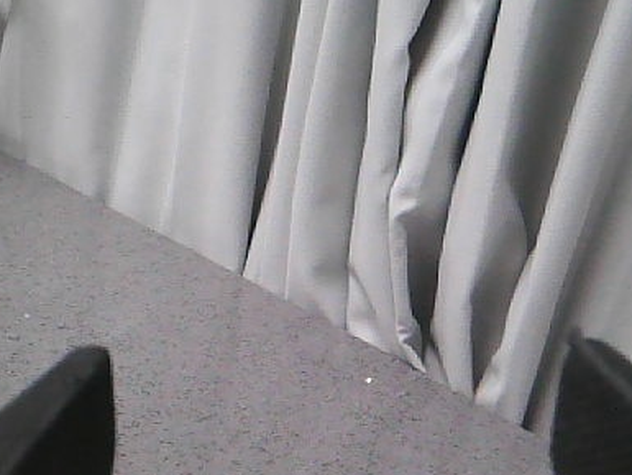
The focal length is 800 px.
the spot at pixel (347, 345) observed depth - 689mm
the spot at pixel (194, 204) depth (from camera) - 786mm
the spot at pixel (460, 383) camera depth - 654mm
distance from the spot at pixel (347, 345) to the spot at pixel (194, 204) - 214mm
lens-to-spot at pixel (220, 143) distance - 746mm
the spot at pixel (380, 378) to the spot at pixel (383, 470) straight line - 112mm
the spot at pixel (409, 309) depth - 661mm
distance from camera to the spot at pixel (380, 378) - 653mm
